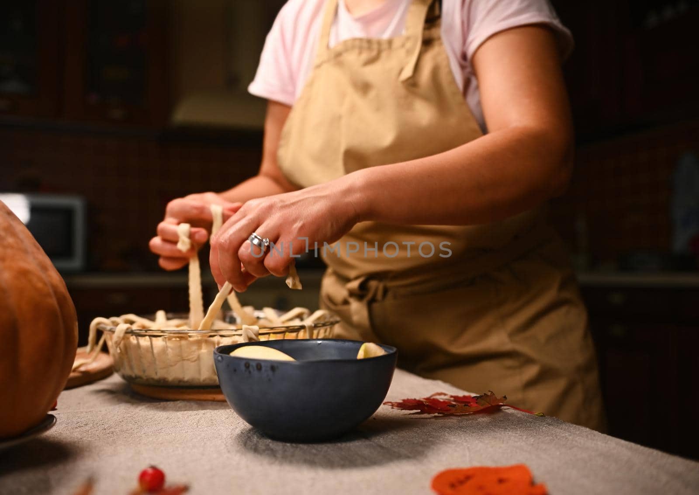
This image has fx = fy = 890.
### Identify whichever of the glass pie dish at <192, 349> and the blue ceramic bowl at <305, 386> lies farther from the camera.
Ranking the glass pie dish at <192, 349> and the blue ceramic bowl at <305, 386> by depth, the farther comes out as the glass pie dish.

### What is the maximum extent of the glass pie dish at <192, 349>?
The physical length of the glass pie dish at <192, 349> comes to roughly 23.7 cm.

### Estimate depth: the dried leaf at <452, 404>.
From the viewpoint of this photo, the dried leaf at <452, 404> is 87.1 cm away.

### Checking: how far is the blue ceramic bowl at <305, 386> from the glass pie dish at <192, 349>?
In the real scene, the blue ceramic bowl at <305, 386> and the glass pie dish at <192, 349> are separated by 21.8 cm, point to point.

